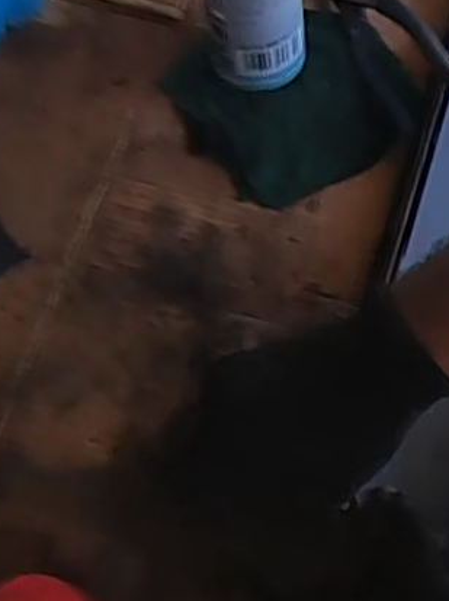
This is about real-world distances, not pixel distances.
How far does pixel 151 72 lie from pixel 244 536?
347mm

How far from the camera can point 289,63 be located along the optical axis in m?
0.61

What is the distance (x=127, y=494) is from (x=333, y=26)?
1.207ft

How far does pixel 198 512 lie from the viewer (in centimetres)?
50.9

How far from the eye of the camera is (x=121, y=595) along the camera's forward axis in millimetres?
489

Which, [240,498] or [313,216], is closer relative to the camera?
[240,498]

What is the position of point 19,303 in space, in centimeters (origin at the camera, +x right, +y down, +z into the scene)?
(-13.7, 0.3, 57.5)

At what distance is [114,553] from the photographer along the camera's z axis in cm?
50.0

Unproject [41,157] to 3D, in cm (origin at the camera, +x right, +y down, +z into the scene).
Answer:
(-13.1, -10.0, 63.0)

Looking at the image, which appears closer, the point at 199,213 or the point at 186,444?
the point at 186,444

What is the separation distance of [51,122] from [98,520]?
0.30 m

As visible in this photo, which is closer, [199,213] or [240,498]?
[240,498]

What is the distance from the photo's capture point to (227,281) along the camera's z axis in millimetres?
573

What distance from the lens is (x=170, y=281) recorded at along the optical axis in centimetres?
57.5

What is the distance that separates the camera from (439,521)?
1053 millimetres

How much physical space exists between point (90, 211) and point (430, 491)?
66.9 cm

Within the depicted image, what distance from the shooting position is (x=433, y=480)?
1.08 m

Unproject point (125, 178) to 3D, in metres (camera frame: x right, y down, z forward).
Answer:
(-0.069, -0.084, 0.615)

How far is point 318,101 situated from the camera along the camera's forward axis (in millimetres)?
616

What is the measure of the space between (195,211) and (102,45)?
162 millimetres

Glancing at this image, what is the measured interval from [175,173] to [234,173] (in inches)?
1.64
